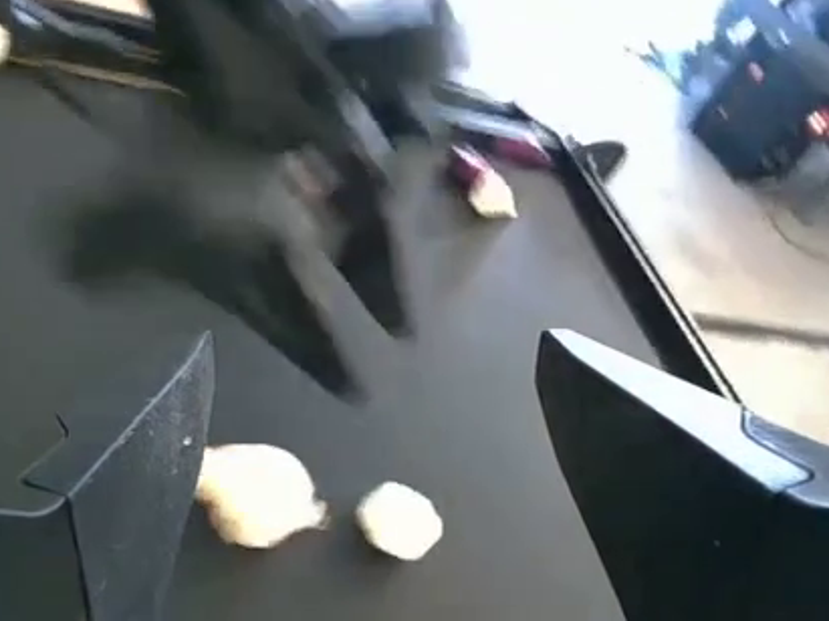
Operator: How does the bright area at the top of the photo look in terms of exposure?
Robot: Overexposed and washed out
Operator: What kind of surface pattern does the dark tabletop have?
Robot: Plain, with no obvious pattern
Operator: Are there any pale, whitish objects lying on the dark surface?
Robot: Yes, there are pale objects lying on it.
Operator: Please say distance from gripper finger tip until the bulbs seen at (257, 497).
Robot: About 20.9 cm
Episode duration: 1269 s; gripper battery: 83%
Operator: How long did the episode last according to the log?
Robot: 1269 s
